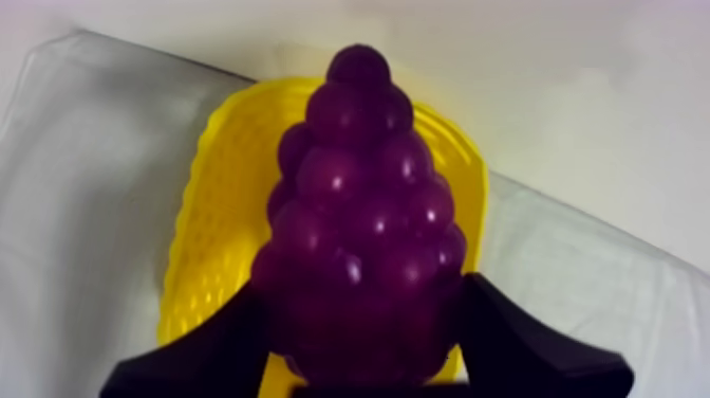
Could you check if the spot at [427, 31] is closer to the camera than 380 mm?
Yes.
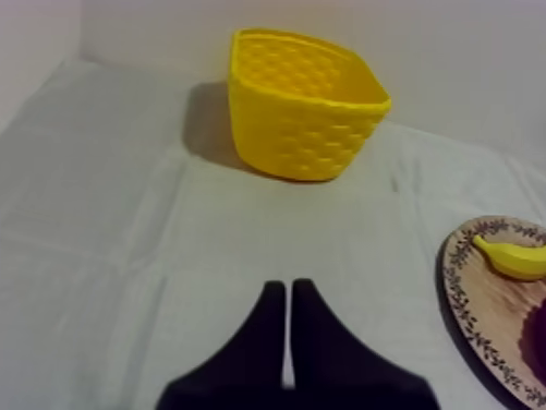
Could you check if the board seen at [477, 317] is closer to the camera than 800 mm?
Yes.
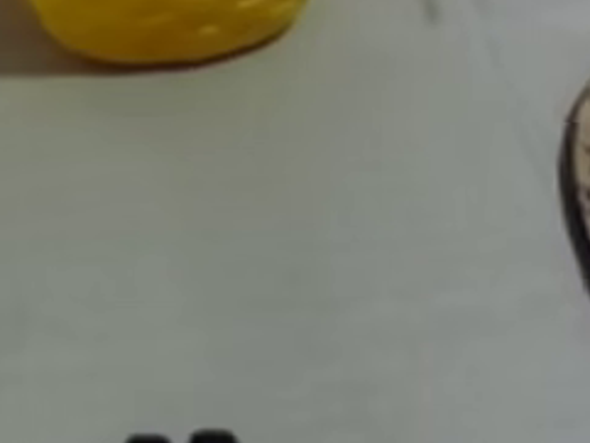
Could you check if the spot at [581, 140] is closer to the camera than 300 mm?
No.
